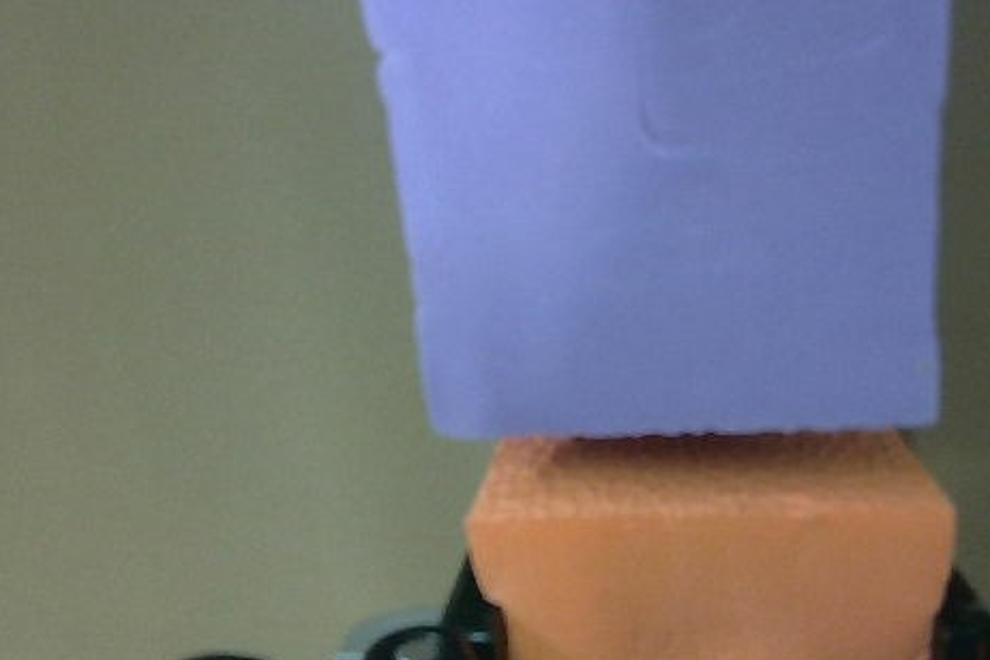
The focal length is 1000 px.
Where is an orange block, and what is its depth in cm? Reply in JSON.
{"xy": [718, 603], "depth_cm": 12.3}
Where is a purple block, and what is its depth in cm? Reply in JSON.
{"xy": [665, 67], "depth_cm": 10.1}
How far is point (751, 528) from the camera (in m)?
0.120
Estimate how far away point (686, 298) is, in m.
0.108
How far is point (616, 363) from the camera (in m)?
0.112
